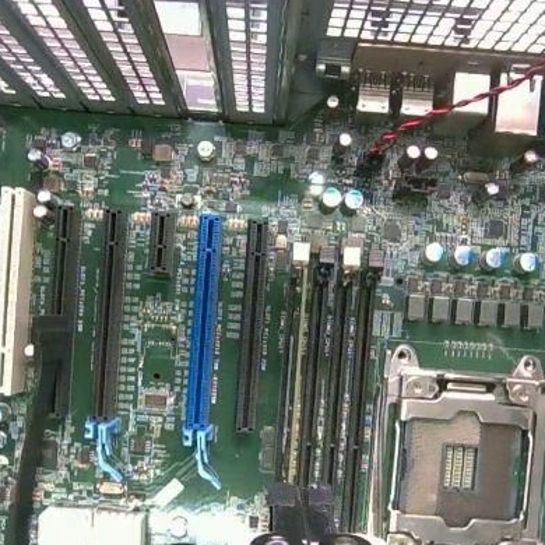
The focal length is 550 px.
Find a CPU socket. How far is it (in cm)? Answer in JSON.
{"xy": [464, 435], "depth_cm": 24.0}
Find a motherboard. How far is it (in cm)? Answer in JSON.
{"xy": [296, 312], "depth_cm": 23.9}
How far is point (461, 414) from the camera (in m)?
0.240
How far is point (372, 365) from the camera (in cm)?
24.1
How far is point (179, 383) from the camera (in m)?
0.242
